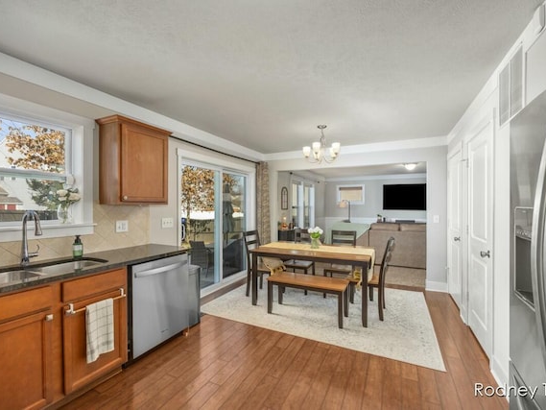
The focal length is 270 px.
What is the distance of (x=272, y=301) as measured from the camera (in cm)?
346

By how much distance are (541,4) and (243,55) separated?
1.81m

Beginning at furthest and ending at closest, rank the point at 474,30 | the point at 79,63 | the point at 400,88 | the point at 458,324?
the point at 458,324 → the point at 400,88 → the point at 79,63 → the point at 474,30

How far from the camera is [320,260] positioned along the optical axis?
10.7 feet

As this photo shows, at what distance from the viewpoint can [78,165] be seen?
263cm

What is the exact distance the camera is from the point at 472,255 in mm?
2860

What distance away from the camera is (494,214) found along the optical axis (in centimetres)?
218

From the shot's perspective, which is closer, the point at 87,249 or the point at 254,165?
the point at 87,249

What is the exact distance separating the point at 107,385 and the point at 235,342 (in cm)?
109

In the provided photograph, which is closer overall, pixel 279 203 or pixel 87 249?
pixel 87 249

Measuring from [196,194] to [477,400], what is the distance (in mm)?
3819

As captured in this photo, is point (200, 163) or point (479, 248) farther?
point (200, 163)

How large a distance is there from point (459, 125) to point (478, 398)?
305 cm

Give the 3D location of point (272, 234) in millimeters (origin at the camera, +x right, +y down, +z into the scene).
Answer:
(-16, 617, 5639)

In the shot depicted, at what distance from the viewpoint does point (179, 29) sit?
69.2 inches

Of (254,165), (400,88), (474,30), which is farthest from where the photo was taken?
(254,165)

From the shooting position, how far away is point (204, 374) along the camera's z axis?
7.30 feet

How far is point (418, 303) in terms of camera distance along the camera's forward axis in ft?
12.2

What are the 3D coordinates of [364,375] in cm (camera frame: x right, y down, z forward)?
(74, 139, 219)

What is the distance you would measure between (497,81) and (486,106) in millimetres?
315

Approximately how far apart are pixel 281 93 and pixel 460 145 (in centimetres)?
240

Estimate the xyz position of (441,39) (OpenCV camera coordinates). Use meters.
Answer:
(1.15, -1.13, 1.83)

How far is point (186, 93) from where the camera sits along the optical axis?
274 centimetres
